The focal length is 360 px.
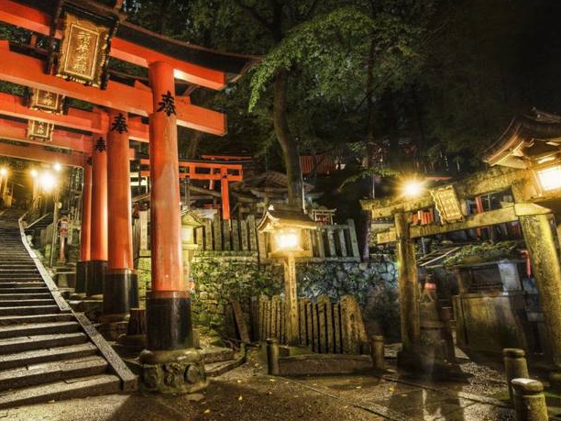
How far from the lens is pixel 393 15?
1639 centimetres

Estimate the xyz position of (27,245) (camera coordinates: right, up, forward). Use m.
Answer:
(-12.84, -1.78, 17.98)

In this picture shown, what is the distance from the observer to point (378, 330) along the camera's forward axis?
15.6 m

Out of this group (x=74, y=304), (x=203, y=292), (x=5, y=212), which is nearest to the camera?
(x=74, y=304)

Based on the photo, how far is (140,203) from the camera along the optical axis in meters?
17.8

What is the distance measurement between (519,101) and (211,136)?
17937 millimetres

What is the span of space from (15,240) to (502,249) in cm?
2519

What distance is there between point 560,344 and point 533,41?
17837mm

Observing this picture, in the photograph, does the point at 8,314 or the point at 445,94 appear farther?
the point at 445,94

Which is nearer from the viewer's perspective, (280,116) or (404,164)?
(280,116)

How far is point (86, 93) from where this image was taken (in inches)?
328

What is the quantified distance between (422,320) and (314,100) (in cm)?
1665

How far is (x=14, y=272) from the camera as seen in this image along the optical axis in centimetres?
1207

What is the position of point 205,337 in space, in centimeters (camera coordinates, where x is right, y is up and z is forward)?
(-232, -395, 1103)

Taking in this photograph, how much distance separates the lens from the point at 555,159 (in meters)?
5.21

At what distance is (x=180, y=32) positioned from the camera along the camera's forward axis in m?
19.7

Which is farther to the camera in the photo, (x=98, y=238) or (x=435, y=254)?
(x=435, y=254)

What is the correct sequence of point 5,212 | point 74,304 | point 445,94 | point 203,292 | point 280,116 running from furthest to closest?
point 5,212 > point 445,94 > point 280,116 > point 203,292 > point 74,304

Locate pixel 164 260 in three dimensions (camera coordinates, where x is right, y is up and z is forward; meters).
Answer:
(-2.34, -1.02, 7.17)

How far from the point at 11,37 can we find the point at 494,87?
73.9 ft

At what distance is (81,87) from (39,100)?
1633 millimetres

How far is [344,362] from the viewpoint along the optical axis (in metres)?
8.44

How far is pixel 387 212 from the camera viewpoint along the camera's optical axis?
31.6 ft
